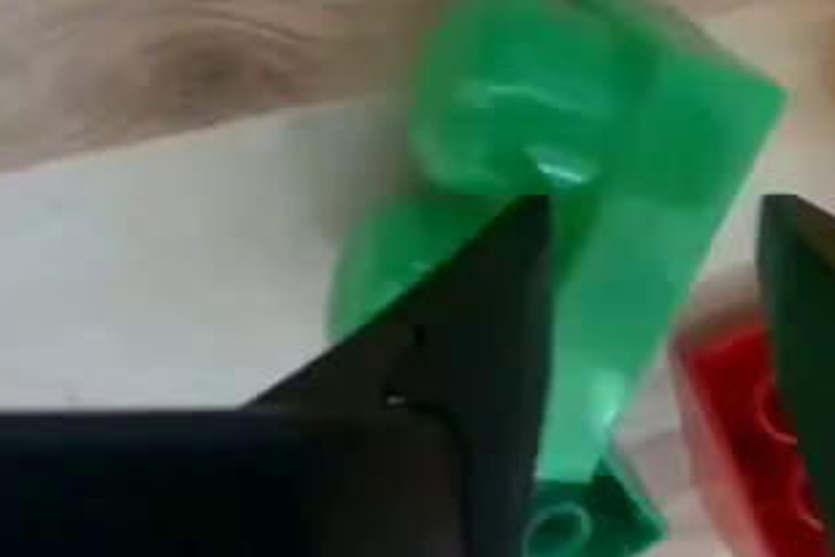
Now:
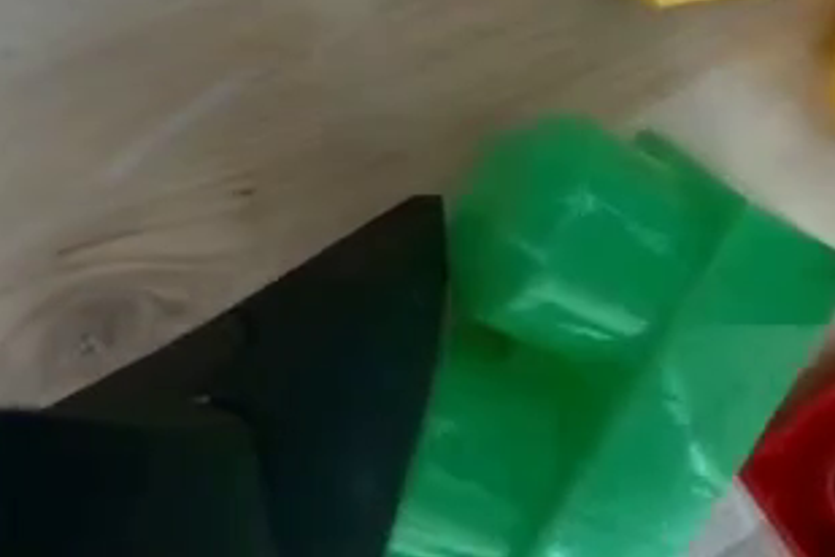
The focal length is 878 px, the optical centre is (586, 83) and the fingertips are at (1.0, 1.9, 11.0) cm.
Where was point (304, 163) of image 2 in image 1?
out of view
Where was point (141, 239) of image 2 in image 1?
[263, 5]
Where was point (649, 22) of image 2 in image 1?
out of view
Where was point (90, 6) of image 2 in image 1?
out of view
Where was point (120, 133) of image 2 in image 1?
out of view
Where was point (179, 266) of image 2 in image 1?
[286, 39]
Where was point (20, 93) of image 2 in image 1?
out of view
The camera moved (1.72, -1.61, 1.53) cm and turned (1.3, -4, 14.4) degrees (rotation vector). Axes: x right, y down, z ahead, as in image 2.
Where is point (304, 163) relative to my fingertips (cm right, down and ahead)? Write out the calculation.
Match in image 1: out of view, so can't triangulate
Depth ≈ 10.6 cm
Right of the camera = (x - centre x) · depth / focal length = (304 - 586) · 10.6 / 878 = -3.4 cm
Down from the camera = (y - centre y) · depth / focal length = (163 - 83) · 10.6 / 878 = 1.0 cm
Offset = (right, down, depth) - fingertips = (-3.4, 1.0, 10.6) - (1.0, 1.9, 11.0) = (-4.4, -0.9, -0.4) cm
If I closed now, would that point be between the fingertips? maybe
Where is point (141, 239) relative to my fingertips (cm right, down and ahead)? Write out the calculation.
Match in image 1: (263, 5)
Lens distortion: small
Without the rotation = (263, 5) rotated by (-1.3, 4, -14.4) degrees = (324, 100)
Disparity in x = 324 - 141 = 183 px
Pixels from centre = 324 - 586 = -262 px
Depth = (focal length · move right - pixels from centre · move ahead) / disparity = (878 · 1.72 - (-262) · 1.53) / 183 = (1510.16 - (-400.86)) / 183 = 1911.02 / 183 = 10.4 cm
Right of the camera = (x - centre x) · depth / focal length = (141 - 586) · 10.4 / 878 = -5.3 cm
Down from the camera = (y - centre y) · depth / focal length = (239 - 83) · 10.4 / 878 = 1.8 cm
Offset = (right, down, depth) - fingertips = (-5.3, 1.8, 10.4) - (1.0, 1.9, 11.0) = (-6.3, -0.1, -0.6) cm
If I closed now, would that point be between the fingertips? no
